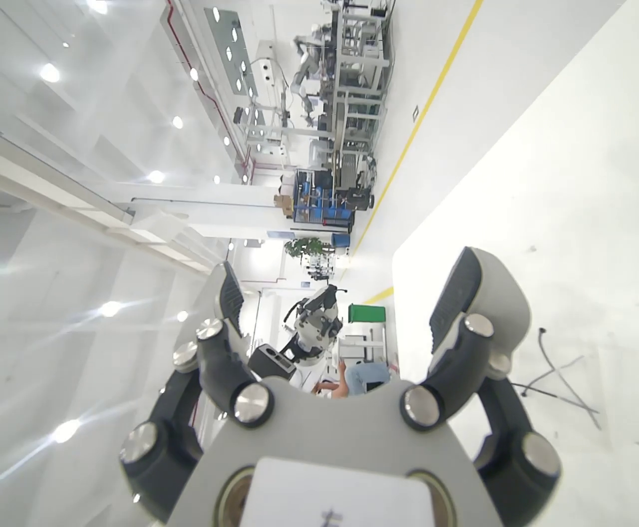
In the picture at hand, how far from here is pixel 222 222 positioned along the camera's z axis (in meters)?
6.74

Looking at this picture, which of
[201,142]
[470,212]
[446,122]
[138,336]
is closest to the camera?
[470,212]

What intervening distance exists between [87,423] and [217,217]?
6497 mm

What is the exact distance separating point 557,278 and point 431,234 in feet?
0.99

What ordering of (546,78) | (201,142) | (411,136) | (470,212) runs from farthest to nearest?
(201,142) > (411,136) > (546,78) > (470,212)

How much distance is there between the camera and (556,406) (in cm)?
23.9

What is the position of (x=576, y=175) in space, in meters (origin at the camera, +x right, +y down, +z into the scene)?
(0.253, -0.075, 0.237)

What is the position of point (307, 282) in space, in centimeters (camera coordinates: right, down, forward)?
(-158.7, 178.6, 1125.3)

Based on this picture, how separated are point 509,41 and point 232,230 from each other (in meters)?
7.24

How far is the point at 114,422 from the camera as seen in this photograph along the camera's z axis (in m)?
6.62

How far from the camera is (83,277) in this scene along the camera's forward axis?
644.7 cm

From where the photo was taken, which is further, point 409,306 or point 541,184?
point 409,306

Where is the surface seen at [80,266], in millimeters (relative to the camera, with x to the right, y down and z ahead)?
(-7460, 562, 6423)

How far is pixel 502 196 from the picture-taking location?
0.33 metres

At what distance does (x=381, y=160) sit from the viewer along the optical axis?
11.943 feet

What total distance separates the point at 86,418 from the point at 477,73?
10638mm

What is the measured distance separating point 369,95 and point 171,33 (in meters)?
11.32

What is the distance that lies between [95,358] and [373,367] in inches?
341.07

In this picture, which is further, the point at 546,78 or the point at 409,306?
the point at 546,78

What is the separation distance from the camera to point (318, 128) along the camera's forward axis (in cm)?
475.7

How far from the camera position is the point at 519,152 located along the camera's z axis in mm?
309

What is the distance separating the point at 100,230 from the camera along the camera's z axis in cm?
664.3

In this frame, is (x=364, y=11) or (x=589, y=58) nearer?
(x=589, y=58)
